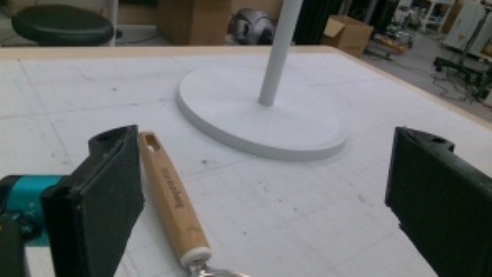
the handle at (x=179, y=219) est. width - 0.9 inches
